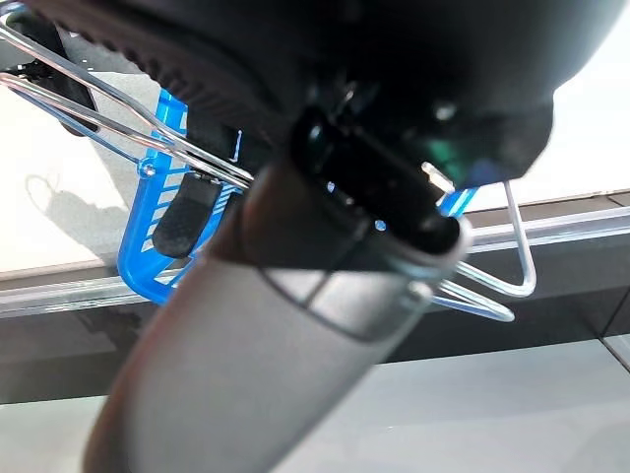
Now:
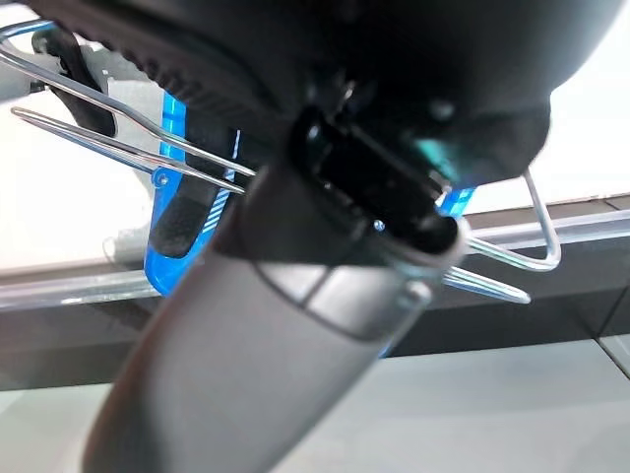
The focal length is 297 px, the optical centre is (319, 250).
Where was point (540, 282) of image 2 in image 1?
[543, 281]
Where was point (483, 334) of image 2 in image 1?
[486, 336]
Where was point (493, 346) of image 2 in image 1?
[496, 348]
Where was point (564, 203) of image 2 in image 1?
[564, 200]
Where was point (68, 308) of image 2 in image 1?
[51, 317]
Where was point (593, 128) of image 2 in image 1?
[595, 123]
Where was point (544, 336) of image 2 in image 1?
[548, 337]
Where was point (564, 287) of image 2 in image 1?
[569, 286]
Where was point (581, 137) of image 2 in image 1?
[583, 132]
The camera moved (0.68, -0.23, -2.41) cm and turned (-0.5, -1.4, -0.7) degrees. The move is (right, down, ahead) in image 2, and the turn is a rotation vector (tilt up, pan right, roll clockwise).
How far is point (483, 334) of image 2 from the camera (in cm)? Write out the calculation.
Match in image 1: (486, 336)
Lens distortion: small
Corrected for the turn = (486, 336) rotated by (0.5, 1.4, 0.7) degrees = (494, 336)
Parallax in x = 494 - 483 = 11 px
Pixels from centre = 494 - 319 = 175 px
Depth = (focal length * move right - pixels from centre * move ahead) / parallax = (297 * 0.68 - 175 * (-2.41)) / 11 = (201.96 - (-421.75)) / 11 = 623.71 / 11 = 56.7 cm
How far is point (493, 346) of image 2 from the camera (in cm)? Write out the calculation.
Match in image 1: (496, 348)
Lens distortion: small
Corrected for the turn = (496, 348) rotated by (0.5, 1.4, 0.7) degrees = (504, 349)
Parallax in x = 504 - 493 = 11 px
Pixels from centre = 504 - 319 = 185 px
Depth = (focal length * move right - pixels from centre * move ahead) / parallax = (297 * 0.68 - 185 * (-2.41)) / 11 = (201.96 - (-445.85)) / 11 = 647.81 / 11 = 58.9 cm
